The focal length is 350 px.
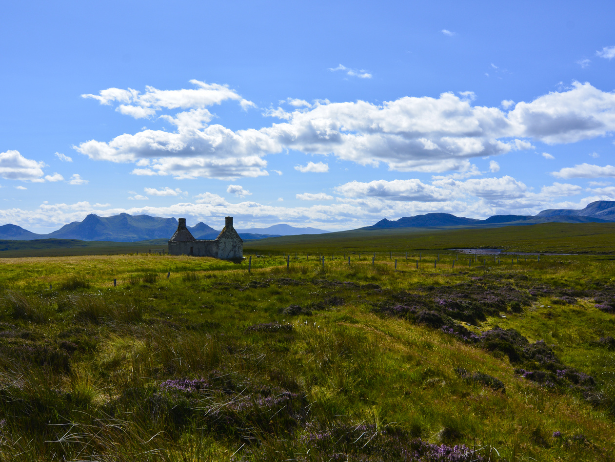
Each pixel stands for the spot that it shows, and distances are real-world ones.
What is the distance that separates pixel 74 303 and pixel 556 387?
17852 mm

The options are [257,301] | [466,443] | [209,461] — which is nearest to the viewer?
[209,461]

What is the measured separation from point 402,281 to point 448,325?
494 inches

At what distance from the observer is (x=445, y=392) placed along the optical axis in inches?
323

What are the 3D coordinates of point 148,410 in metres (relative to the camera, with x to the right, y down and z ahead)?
(-2.53, 2.87, 5.49)

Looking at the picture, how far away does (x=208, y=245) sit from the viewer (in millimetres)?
58564

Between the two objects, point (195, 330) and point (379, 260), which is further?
point (379, 260)

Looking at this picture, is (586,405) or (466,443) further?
(586,405)

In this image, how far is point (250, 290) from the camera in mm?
21532

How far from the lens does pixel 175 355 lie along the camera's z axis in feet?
26.3

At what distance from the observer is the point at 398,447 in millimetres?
5142

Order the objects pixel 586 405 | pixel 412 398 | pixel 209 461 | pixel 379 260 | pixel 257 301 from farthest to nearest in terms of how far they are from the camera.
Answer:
pixel 379 260 > pixel 257 301 > pixel 586 405 > pixel 412 398 > pixel 209 461

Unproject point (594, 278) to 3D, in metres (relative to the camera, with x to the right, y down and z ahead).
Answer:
(25.56, 4.31, 31.60)

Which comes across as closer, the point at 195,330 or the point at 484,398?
the point at 484,398

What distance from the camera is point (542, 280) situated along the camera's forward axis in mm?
31808

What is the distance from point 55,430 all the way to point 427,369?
816 cm

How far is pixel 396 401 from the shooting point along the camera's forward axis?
7339 millimetres

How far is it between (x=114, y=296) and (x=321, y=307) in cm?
1049

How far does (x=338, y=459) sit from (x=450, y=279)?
1177 inches

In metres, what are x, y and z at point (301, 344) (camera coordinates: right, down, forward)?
(-0.19, 3.45, 10.54)

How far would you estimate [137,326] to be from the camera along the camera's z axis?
1053 centimetres

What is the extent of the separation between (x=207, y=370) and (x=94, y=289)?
18.1m

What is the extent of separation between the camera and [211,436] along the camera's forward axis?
17.5 feet
